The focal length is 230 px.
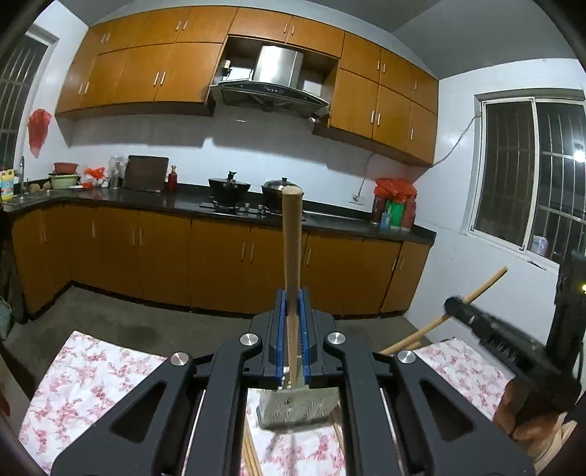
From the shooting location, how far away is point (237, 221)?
4.496ft

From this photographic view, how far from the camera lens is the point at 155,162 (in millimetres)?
1603

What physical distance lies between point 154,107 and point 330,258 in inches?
71.47

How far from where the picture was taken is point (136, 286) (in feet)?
4.356

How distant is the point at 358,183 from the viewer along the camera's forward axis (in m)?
2.082

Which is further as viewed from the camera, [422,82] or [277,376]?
[422,82]

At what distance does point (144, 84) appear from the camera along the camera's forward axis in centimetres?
111.7

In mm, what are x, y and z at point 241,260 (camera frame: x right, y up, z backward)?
(-331, -148, -1446)

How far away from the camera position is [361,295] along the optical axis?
173.9 centimetres

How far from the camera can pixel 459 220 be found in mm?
1484

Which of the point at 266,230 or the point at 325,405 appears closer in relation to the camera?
the point at 325,405

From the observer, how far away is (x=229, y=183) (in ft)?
4.691

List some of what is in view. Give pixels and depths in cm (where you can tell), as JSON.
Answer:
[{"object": "floral tablecloth", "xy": [92, 374]}, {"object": "dark counter", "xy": [330, 220]}, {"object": "wooden chopstick", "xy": [292, 238]}, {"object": "perforated metal utensil holder", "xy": [297, 410], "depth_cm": 28.4}]

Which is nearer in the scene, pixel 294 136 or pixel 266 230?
pixel 266 230

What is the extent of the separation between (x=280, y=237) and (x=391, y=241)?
34.46 inches

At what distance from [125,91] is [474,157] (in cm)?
281.7

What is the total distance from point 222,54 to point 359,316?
2.438m

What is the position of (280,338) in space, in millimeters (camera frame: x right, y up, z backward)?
(-5, -40, -83)
